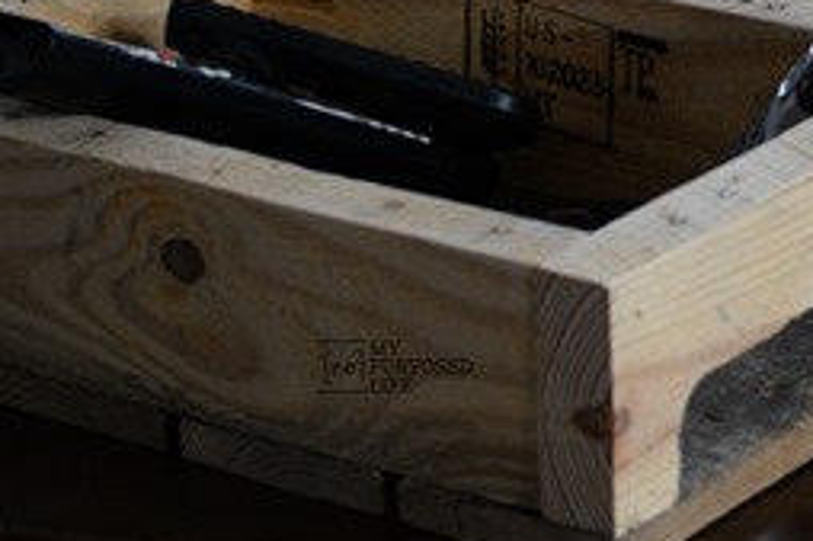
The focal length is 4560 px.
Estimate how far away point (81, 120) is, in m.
1.551
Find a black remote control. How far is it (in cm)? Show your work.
Pixel: (353, 75)
Endpoints: (168, 20), (536, 132)
Span in pixels = √((536 − 168)² + (132 − 20)²) = 385 px
True span ≈ 13.9 cm
Distance from the camera = focal length × true span ÷ span in pixels = 4560 × 13.9 ÷ 385 = 164.6 cm
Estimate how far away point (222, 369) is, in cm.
152.3
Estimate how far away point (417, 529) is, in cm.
148.7
